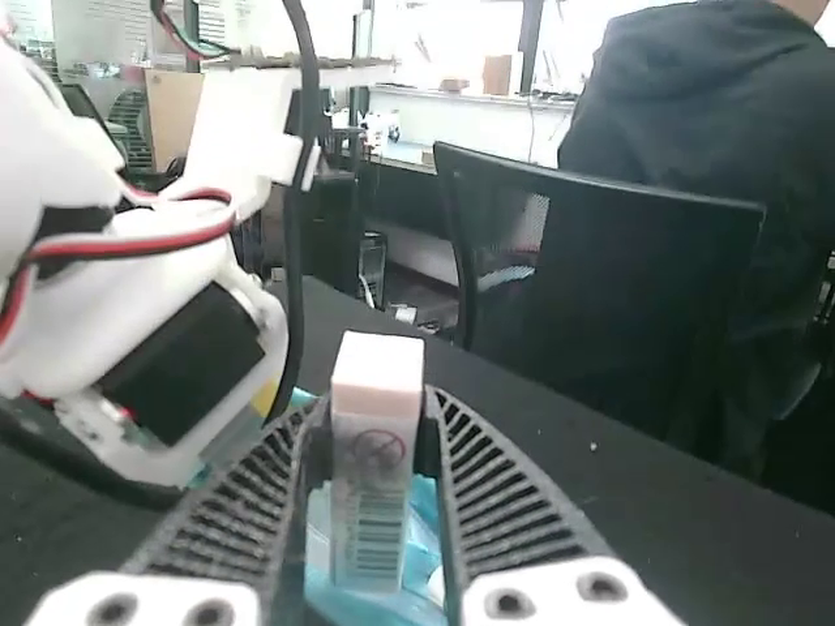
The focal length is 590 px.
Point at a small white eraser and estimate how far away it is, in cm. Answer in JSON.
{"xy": [369, 444], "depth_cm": 12.1}
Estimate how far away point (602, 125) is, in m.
0.740
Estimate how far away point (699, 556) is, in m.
0.340
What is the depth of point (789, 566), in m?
0.336
